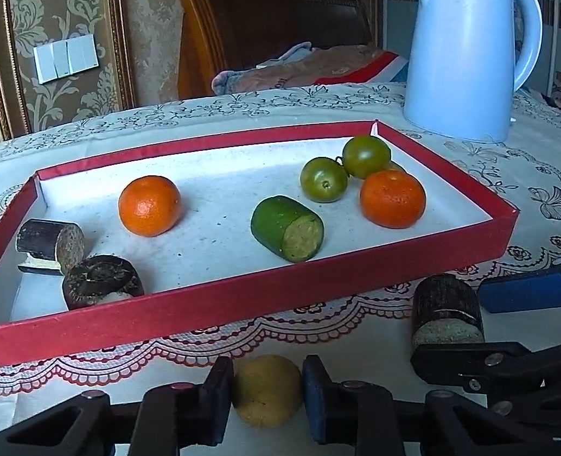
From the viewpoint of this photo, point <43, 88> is 774 mm away.
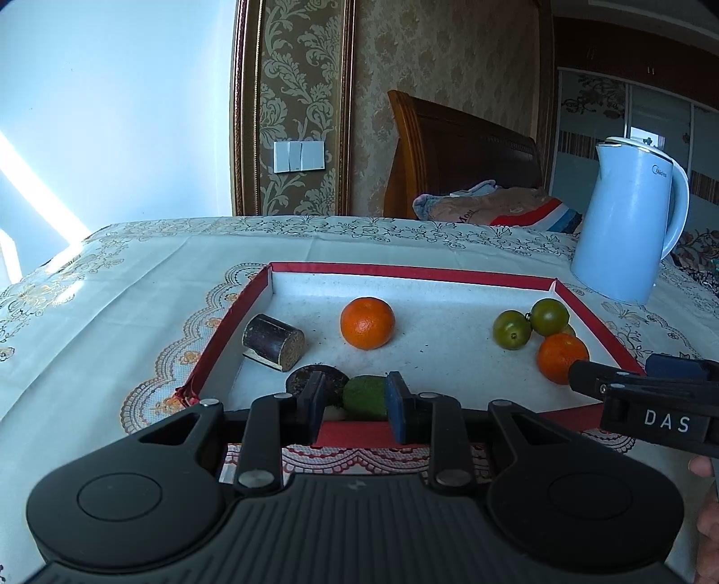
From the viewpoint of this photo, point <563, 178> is 2916 mm away.
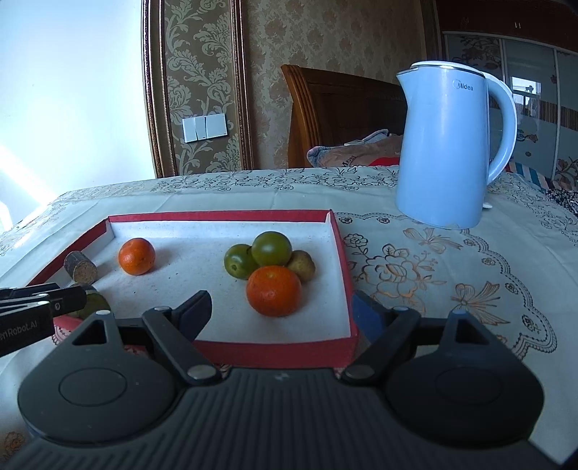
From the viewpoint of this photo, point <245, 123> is 1032 mm away.
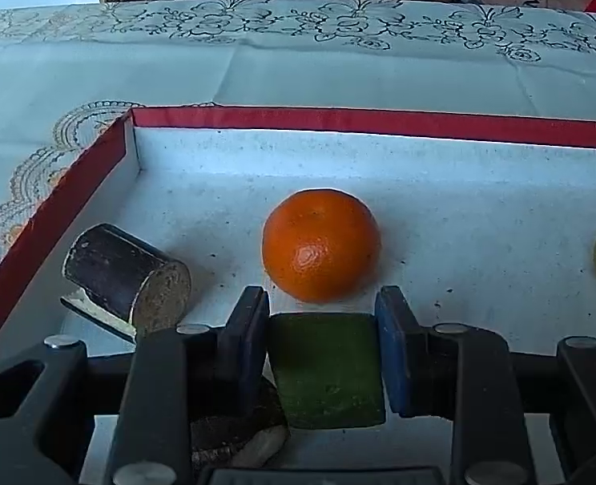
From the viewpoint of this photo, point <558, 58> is 427 mm away.
